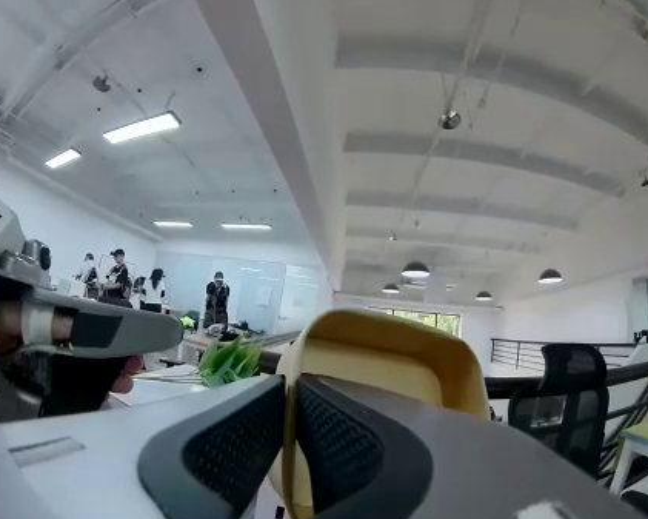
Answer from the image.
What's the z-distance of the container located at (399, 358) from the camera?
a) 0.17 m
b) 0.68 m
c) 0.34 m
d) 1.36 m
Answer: a
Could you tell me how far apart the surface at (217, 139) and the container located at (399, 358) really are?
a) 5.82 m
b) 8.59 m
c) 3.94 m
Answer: c
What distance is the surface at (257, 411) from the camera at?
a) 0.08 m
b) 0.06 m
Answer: a
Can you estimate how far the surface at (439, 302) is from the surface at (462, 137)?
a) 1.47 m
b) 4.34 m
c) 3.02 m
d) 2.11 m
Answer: b
